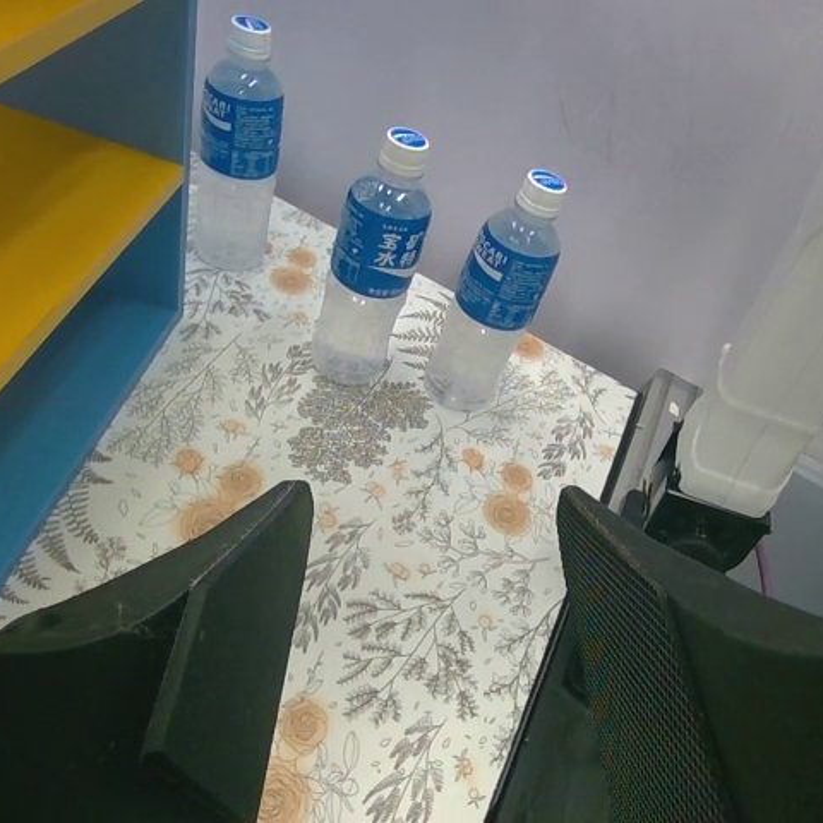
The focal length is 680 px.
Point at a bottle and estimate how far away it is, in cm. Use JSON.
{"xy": [511, 261], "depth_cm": 48.2}
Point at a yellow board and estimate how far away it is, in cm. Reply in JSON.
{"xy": [21, 206], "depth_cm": 38.4}
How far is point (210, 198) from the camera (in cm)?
57.7
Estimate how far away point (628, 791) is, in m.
0.09
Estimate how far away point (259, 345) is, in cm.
56.9
